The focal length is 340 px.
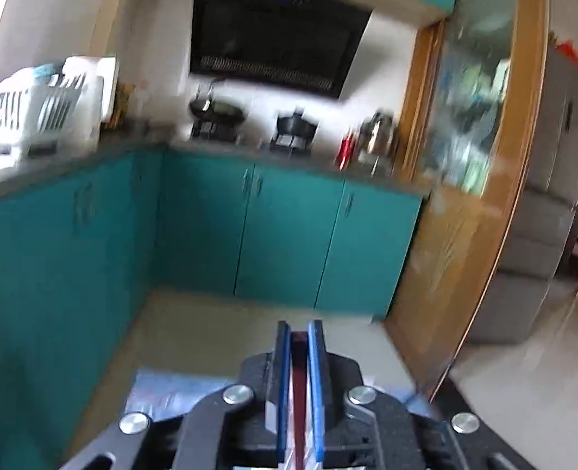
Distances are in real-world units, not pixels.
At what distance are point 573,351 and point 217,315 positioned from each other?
255.5 cm

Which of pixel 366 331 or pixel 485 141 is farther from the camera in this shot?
pixel 366 331

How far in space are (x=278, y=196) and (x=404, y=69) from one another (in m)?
1.223

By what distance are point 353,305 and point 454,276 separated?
24.82 inches

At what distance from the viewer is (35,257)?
543 millimetres

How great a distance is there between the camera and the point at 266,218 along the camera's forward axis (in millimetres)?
1543

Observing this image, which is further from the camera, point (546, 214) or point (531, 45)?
point (546, 214)

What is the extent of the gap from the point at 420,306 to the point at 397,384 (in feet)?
1.270

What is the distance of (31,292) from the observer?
1.764ft

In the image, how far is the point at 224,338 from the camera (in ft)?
4.605

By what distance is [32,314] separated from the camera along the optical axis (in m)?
0.540

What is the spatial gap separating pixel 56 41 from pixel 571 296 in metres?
5.110

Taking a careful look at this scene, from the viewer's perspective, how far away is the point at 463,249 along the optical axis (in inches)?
48.40

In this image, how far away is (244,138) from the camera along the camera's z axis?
74.22 inches

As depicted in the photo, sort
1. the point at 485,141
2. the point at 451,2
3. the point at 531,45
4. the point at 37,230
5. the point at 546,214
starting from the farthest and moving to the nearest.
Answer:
the point at 546,214 → the point at 451,2 → the point at 485,141 → the point at 531,45 → the point at 37,230

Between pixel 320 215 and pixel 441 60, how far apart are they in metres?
1.141

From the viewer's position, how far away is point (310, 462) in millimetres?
300

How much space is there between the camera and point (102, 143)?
35.55 inches

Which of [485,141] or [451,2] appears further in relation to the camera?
[451,2]

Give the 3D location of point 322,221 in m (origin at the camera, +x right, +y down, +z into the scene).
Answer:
(0.159, -0.064, 1.568)

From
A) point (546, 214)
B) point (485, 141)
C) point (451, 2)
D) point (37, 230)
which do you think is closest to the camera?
point (37, 230)

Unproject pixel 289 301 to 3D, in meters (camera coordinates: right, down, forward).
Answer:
(0.004, 0.343, 1.699)

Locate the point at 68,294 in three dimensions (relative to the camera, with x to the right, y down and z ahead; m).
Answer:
(-0.563, 0.147, 0.706)
